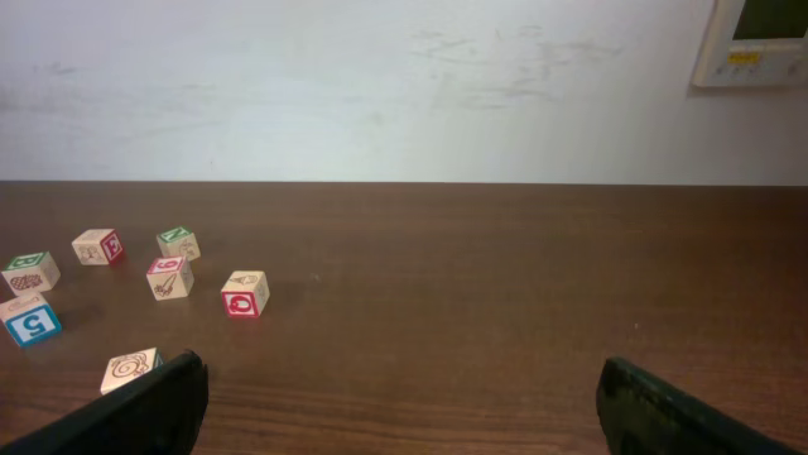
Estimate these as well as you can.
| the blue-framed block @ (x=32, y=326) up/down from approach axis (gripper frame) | down: 15.0 centimeters |
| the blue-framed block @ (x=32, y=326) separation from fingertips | 40.5 centimeters |
